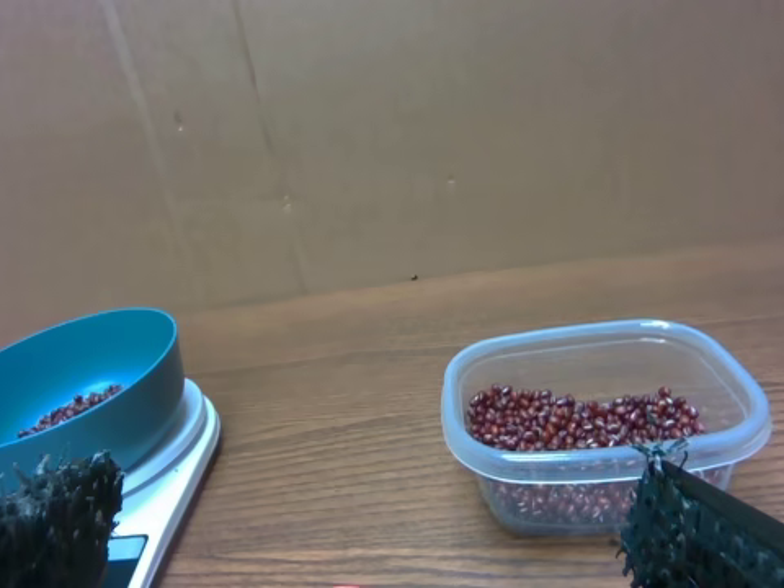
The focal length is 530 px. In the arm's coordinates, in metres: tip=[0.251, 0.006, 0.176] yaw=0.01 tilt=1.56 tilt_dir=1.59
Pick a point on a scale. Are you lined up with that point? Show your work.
Scale: pixel (162, 479)
Where the gripper would land if lowered vertically: below the picture
Error right in the picture ~ -0.181 m
Error up in the picture ~ 0.197 m
Picture right, in the arm's axes = (cos(yaw), sin(yaw)) = (cos(0.01), sin(0.01)) = (1.000, 0.010)
Picture up, in the arm's axes = (-sin(yaw), cos(yaw)) = (-0.010, 1.000)
Move = error right * picture right + error up * picture up = -0.181 * (1.000, 0.010) + 0.197 * (-0.010, 1.000) = (-0.183, 0.195) m
New position = tip + move = (0.251, 0.006) + (-0.183, 0.195) = (0.068, 0.201) m
Distance to move = sqrt((-0.183)**2 + 0.195**2) = 0.267 m
Lined up (within 0.02 m)? 0.267 >= 0.02, so no
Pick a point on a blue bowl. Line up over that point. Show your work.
Blue bowl: pixel (111, 348)
Where the gripper would land if lowered vertically: below the picture
Error right in the picture ~ -0.250 m
Error up in the picture ~ 0.303 m
Picture right, in the arm's axes = (cos(yaw), sin(yaw)) = (cos(0.01), sin(0.01)) = (1.000, 0.010)
Picture up, in the arm's axes = (-sin(yaw), cos(yaw)) = (-0.010, 1.000)
Move = error right * picture right + error up * picture up = -0.250 * (1.000, 0.010) + 0.303 * (-0.010, 1.000) = (-0.253, 0.300) m
New position = tip + move = (0.251, 0.006) + (-0.253, 0.300) = (-0.002, 0.306) m
Distance to move = sqrt((-0.253)**2 + 0.300**2) = 0.392 m
Lined up before the move (within 0.02 m)? 0.392 >= 0.02, so no
